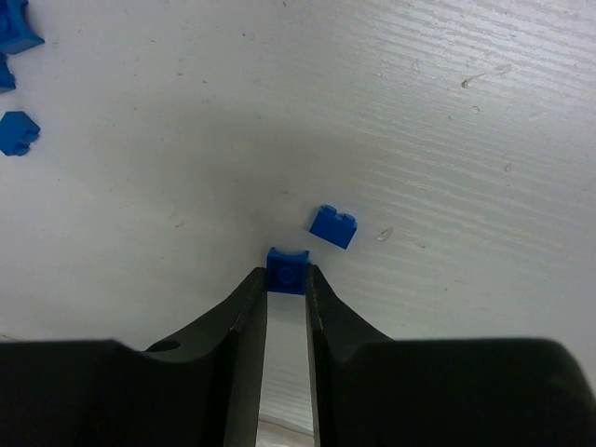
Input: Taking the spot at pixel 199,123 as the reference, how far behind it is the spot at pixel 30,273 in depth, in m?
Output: 0.033 metres.
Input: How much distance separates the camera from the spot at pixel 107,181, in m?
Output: 0.154 metres.
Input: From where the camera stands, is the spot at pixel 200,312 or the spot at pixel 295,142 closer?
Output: The spot at pixel 295,142.
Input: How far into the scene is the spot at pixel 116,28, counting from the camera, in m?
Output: 0.135 metres.
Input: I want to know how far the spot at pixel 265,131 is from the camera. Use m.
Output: 0.139 metres.
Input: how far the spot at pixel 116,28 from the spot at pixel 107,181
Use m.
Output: 0.059 metres.
